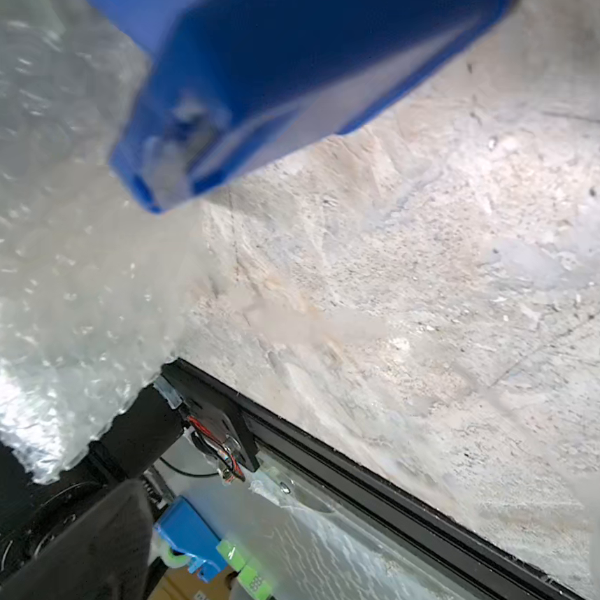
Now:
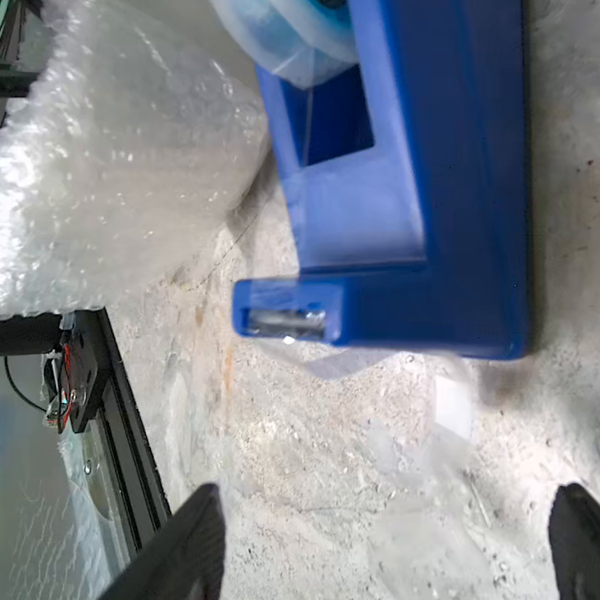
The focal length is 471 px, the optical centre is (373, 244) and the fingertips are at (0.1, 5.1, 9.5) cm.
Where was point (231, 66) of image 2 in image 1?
[28, 11]
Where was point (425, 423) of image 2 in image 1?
[565, 193]
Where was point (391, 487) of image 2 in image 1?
[571, 293]
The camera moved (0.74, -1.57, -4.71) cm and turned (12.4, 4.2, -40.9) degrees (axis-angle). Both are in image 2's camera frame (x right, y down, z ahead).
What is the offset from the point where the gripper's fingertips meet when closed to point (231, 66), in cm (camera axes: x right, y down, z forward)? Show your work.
Match in image 1: (28, 11)
Lens distortion: small
Without the rotation = (28, 11) rotated by (-12.4, -4.2, 40.9) degrees = (211, -47)
Parallax in y = -47 - 66 = -113 px
Pixels from centre = -47 - 244 = -291 px
Depth = (focal length * move down - pixels from centre * move ahead) / parallax = (471 * (-1.57) - (-291) * (-4.71)) / (-113) = (-739.47 - 1370.61) / (-113) = -2110.08 / (-113) = 18.7 cm
Right of the camera: about -5.7 cm
Down from the camera: about -6.6 cm
From the fingertips = (right, down, depth) - fingertips = (-5.7, -6.6, 18.7) - (0.1, 5.1, 9.5) = (-5.8, -11.7, 9.2) cm
Would closing now pinch that exact spot? no
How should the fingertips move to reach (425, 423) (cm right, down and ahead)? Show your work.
Match in image 1: (565, 193)
Lens distortion: small
Without the rotation = (565, 193) rotated by (-12.4, -4.2, 40.9) degrees = (485, 414)
Parallax in x = 485 - 425 = 60 px
Pixels from centre = 485 - 373 = 112 px
Depth = (focal length * move right - pixels from centre * move ahead) / parallax = (471 * 0.74 - 112 * (-4.71)) / 60 = (348.54 - (-527.52)) / 60 = 876.06 / 60 = 14.6 cm
Right of the camera: about 1.6 cm
Down from the camera: about 5.2 cm
From the fingertips = (right, down, depth) - fingertips = (1.6, 5.2, 14.6) - (0.1, 5.1, 9.5) = (1.5, 0.1, 5.1) cm
Would closing now pinch that exact spot? no
